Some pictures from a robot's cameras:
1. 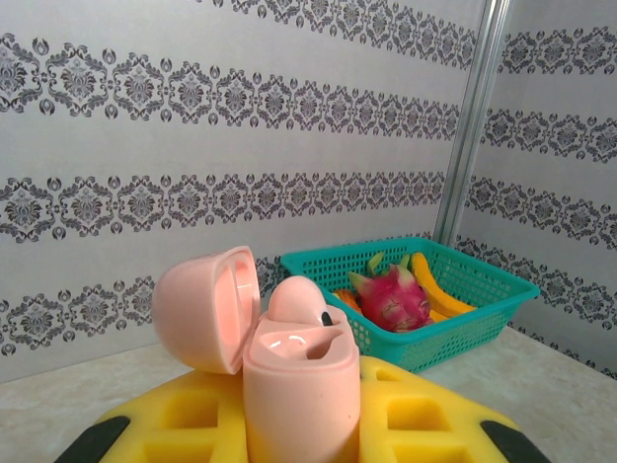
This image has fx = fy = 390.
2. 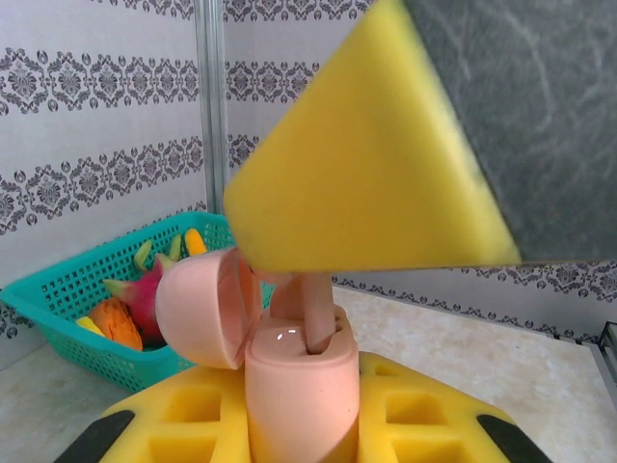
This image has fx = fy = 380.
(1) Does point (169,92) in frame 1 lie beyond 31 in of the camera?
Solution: No
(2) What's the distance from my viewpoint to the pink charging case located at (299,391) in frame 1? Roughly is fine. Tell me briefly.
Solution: About 2 in.
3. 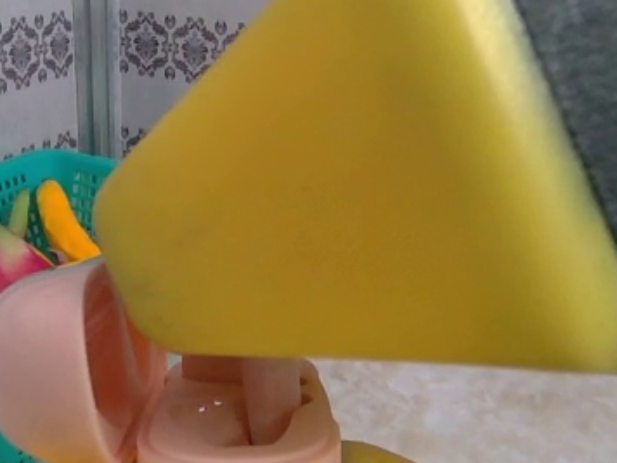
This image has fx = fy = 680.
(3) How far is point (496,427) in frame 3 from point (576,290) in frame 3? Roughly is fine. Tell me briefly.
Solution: About 21 in, straight-line.
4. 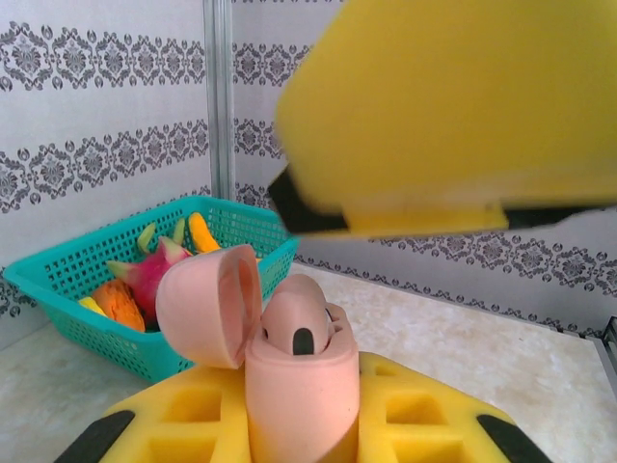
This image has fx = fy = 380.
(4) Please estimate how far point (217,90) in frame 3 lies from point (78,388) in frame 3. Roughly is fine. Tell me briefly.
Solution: Roughly 1 in.
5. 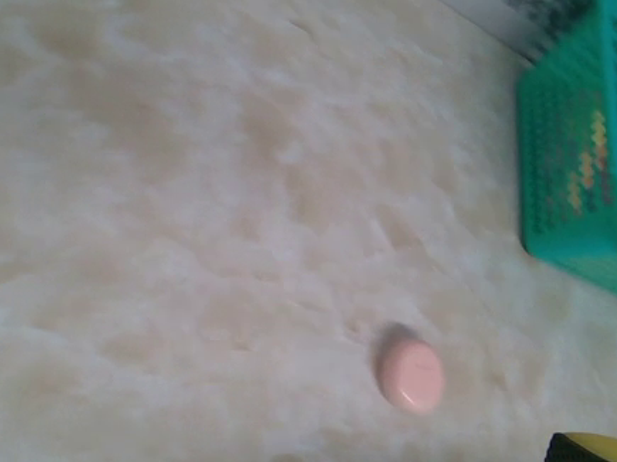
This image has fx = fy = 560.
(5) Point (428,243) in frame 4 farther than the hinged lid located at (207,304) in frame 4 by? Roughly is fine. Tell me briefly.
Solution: Around 24 in, I think.
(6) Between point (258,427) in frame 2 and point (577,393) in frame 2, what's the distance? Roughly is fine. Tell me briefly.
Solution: Approximately 22 in.
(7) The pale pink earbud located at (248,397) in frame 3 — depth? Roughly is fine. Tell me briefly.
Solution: The pale pink earbud located at (248,397) in frame 3 sits about 3 in away.
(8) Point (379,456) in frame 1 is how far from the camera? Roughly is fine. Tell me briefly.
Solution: Roughly 2 in from the viewpoint.
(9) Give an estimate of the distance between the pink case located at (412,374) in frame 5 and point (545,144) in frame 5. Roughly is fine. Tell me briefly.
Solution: That's roughly 11 in.
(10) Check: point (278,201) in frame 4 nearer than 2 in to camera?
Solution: No
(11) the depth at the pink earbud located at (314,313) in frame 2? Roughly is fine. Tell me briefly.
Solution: Its depth is about 3 in.
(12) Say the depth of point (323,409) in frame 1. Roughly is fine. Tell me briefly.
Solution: I'd say 2 in.
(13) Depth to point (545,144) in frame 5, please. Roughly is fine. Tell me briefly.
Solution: 20 in or so.
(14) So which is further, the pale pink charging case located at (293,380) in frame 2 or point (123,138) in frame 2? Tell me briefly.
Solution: Looks like point (123,138) in frame 2.
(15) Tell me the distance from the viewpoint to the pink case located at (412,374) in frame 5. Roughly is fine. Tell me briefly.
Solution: Approximately 14 in.
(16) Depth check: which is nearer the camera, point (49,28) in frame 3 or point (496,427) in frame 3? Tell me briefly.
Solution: Point (496,427) in frame 3 is nearer.
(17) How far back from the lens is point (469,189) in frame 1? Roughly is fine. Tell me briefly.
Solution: 33 in or so.
